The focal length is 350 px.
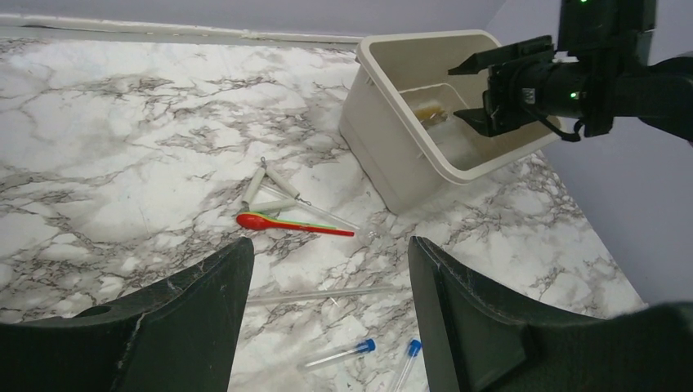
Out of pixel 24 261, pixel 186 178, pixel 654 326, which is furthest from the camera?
pixel 186 178

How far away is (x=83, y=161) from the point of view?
1.211ft

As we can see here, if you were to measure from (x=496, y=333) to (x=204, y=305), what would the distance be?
0.237ft

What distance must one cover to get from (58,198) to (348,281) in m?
0.312

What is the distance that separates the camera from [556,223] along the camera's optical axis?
0.645m

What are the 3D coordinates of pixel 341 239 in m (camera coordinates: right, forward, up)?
(-0.011, 0.448, -0.050)

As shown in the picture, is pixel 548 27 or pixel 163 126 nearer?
pixel 163 126

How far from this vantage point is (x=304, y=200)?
1.484ft

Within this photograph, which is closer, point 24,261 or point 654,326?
point 654,326

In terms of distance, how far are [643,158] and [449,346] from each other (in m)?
0.744

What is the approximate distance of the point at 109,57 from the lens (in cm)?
43.9

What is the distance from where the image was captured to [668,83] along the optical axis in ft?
0.911

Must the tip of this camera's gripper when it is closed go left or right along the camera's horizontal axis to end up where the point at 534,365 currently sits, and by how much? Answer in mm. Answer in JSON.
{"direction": "right", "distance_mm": 37}

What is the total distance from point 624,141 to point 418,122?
1.674 feet

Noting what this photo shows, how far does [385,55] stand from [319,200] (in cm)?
20.8

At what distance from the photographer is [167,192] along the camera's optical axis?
389mm

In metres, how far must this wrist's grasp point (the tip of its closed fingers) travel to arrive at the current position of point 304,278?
0.269

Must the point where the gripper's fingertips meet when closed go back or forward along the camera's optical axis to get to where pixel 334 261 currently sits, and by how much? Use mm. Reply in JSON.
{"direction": "forward", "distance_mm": 281}

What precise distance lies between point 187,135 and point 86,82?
0.421 ft

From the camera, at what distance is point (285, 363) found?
35.5 centimetres

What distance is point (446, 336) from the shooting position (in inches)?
3.80

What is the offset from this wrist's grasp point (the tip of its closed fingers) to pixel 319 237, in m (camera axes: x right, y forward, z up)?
(-0.030, 0.289, -0.027)

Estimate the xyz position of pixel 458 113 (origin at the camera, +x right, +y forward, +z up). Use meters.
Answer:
(0.156, 0.505, 0.123)

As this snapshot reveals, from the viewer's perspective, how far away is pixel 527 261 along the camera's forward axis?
56.6cm

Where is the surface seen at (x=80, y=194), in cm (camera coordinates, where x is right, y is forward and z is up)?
(-27.1, 35.3, 0.5)

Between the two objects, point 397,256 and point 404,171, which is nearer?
point 404,171

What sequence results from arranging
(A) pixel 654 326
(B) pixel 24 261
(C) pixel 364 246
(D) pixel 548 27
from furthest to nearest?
1. (D) pixel 548 27
2. (C) pixel 364 246
3. (B) pixel 24 261
4. (A) pixel 654 326
